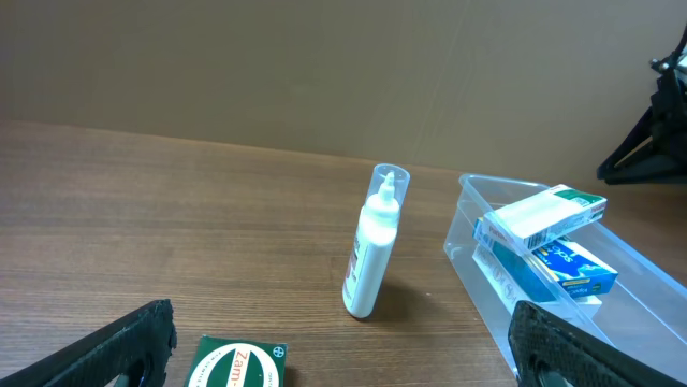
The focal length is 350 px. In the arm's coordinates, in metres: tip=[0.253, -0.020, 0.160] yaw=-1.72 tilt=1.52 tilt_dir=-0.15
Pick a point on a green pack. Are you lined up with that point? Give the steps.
Green pack: at (234, 363)
Spot straight below the gripper: below the image
Gap right in the image ≈ -0.054 m
Gap up in the image ≈ 0.077 m
Image right, in the arm's axes = (cos(yaw), sin(yaw)) = (cos(-1.72), sin(-1.72)) = (-0.149, -0.989)
Image up, in the arm's axes = (-sin(yaw), cos(yaw)) = (0.989, -0.149)
Move = gap right × image right + gap up × image up = -0.054 × (-0.149, -0.989) + 0.077 × (0.989, -0.149) = (0.084, 0.042) m
Target = tip + move = (0.253, -0.020) + (0.084, 0.042) = (0.337, 0.022) m
Length of the move = √(0.084² + 0.042²) = 0.094 m
Lined up (within 0.02 m)? 0.094 ≥ 0.02, so no
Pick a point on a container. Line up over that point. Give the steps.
Container: at (638, 321)
Spot straight below the gripper: below the image
Gap right in the image ≈ 0.284 m
Gap up in the image ≈ 0.150 m
Image right, in the arm's axes = (cos(yaw), sin(yaw)) = (cos(-1.72), sin(-1.72)) = (-0.149, -0.989)
Image up, in the arm's axes = (-sin(yaw), cos(yaw)) = (0.989, -0.149)
Move = gap right × image right + gap up × image up = 0.284 × (-0.149, -0.989) + 0.150 × (0.989, -0.149) = (0.106, -0.303) m
Target = tip + move = (0.253, -0.020) + (0.106, -0.303) = (0.359, -0.323) m
Length of the move = √(0.106² + (-0.303)²) = 0.321 m
Already lined up (within 0.02 m)? 0.321 ≥ 0.02, so no
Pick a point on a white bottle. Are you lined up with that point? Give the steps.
White bottle: at (380, 213)
Spot straight below the gripper: below the image
Gap right in the image ≈ 0.037 m
Gap up in the image ≈ 0.166 m
Image right, in the arm's axes = (cos(yaw), sin(yaw)) = (cos(-1.72), sin(-1.72)) = (-0.149, -0.989)
Image up, in the arm's axes = (-sin(yaw), cos(yaw)) = (0.989, -0.149)
Move = gap right × image right + gap up × image up = 0.037 × (-0.149, -0.989) + 0.166 × (0.989, -0.149) = (0.159, -0.061) m
Target = tip + move = (0.253, -0.020) + (0.159, -0.061) = (0.412, -0.081) m
Length of the move = √(0.159² + (-0.061)²) = 0.170 m
Lined up (within 0.02 m)? 0.170 ≥ 0.02, so no
